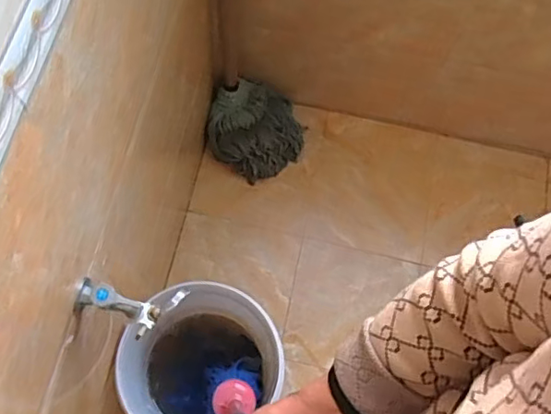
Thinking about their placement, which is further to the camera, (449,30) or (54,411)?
(449,30)

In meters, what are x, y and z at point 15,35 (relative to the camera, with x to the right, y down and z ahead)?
(-0.208, -0.137, 0.431)

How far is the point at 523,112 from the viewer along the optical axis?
128.1 cm

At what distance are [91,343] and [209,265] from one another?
1.776 feet

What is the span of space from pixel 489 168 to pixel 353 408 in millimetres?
1101

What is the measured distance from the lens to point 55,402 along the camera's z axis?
0.71m

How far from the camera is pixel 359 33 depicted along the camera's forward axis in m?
1.19

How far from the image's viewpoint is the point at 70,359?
73.3 centimetres

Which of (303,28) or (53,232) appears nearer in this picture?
(53,232)

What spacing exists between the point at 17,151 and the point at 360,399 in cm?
36.6

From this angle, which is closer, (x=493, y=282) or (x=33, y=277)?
(x=493, y=282)

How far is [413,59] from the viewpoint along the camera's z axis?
121.5 centimetres

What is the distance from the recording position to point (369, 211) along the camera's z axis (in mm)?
1405

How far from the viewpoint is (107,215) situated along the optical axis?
2.506 feet

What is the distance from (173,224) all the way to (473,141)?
2.579 ft

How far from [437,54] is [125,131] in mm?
724

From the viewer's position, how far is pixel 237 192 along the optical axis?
4.585 feet

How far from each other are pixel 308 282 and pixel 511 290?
0.99 m

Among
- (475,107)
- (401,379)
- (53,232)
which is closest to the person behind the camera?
(401,379)

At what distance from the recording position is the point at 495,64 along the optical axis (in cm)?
116.1

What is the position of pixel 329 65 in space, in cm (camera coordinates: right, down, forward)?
(12.5, -33.2, 130.3)

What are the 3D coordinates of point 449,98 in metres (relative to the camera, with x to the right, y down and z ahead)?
(0.404, -0.252, 1.304)

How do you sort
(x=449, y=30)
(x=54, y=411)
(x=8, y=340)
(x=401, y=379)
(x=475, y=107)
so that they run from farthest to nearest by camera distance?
1. (x=475, y=107)
2. (x=449, y=30)
3. (x=54, y=411)
4. (x=8, y=340)
5. (x=401, y=379)
